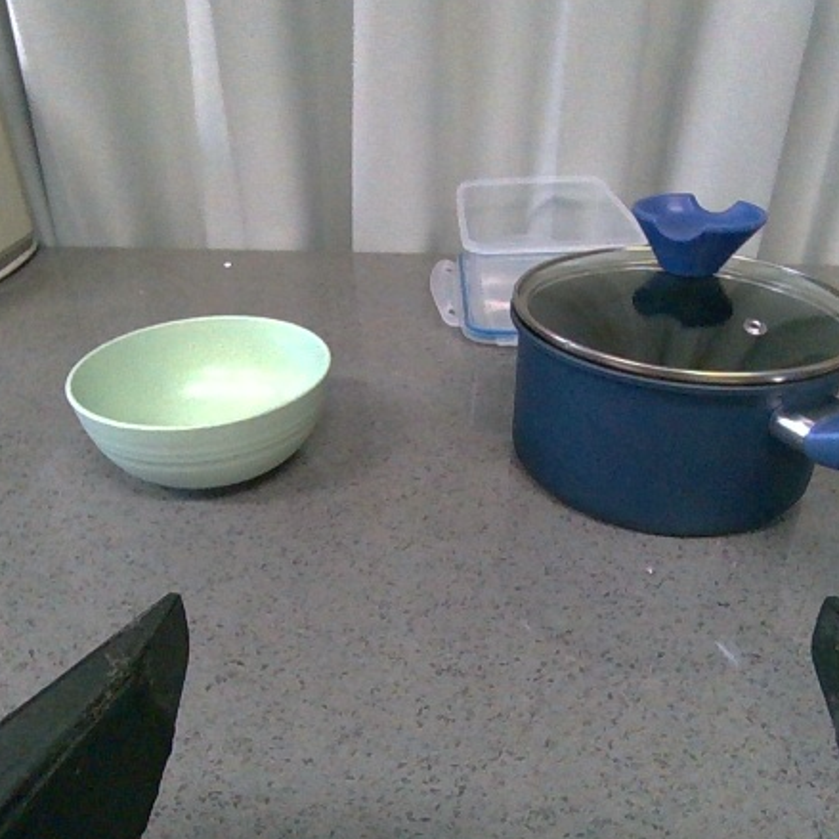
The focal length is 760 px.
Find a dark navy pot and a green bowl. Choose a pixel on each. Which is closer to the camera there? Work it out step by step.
Dark navy pot: pixel (688, 387), depth ≈ 30.3 cm
Green bowl: pixel (197, 400), depth ≈ 44.5 cm
Comparison: 30.3 < 44.5
Answer: dark navy pot
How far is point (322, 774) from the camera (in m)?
0.247
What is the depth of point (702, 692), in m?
0.276
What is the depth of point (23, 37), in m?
0.644
